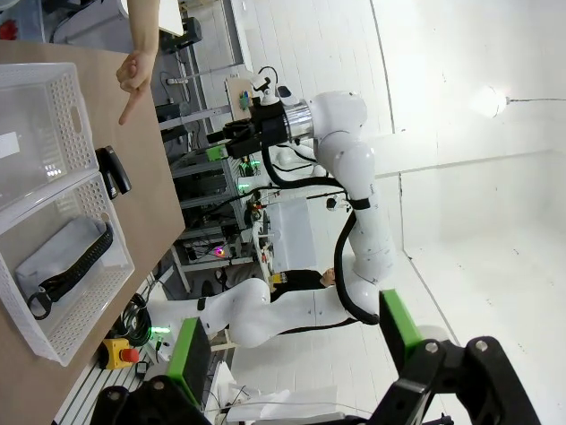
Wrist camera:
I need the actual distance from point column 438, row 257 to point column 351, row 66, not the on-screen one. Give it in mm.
2588 millimetres.
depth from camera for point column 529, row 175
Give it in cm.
364.6 centimetres.
